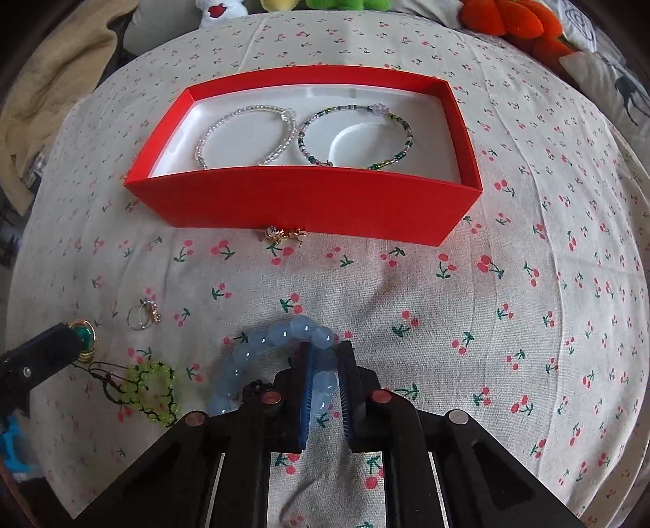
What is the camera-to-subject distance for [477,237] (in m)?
0.13

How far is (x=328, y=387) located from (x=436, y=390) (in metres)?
0.05

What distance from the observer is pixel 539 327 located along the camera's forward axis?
4.30 inches

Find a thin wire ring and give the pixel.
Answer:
[142, 316]

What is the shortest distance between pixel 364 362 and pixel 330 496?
0.07 meters

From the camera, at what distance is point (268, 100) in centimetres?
12.4

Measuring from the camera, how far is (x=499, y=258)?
12.4 centimetres

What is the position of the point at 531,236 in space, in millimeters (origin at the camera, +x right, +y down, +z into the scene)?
(142, -34, 128)

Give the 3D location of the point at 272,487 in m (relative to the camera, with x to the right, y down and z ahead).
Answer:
(-0.027, 0.102, 0.094)

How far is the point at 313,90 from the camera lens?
0.12m

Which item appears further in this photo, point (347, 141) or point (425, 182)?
point (347, 141)

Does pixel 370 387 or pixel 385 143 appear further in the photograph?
pixel 385 143

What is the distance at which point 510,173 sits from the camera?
0.465ft

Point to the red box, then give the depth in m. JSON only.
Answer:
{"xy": [309, 199], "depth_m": 0.105}

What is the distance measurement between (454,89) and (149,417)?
386mm

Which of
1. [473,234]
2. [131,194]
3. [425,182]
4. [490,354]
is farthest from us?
[131,194]

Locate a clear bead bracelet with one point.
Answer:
(244, 138)

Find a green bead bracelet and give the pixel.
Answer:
(358, 136)

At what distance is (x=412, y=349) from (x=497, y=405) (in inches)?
2.42

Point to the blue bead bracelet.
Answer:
(260, 345)

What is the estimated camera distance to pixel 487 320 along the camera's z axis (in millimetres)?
113

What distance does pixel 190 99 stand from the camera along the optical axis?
122 millimetres
